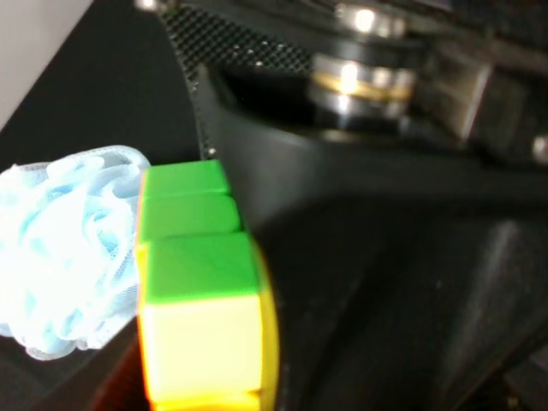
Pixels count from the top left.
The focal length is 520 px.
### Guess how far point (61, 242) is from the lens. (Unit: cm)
About 28.6 centimetres from the camera.

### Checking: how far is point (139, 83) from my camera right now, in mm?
401 millimetres or so.

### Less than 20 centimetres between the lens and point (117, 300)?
no

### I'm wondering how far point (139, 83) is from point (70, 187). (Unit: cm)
About 13.5 centimetres, straight-line.

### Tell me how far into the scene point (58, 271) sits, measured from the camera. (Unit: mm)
Roughly 290 millimetres from the viewpoint.

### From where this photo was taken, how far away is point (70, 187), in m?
That's 0.295 metres.

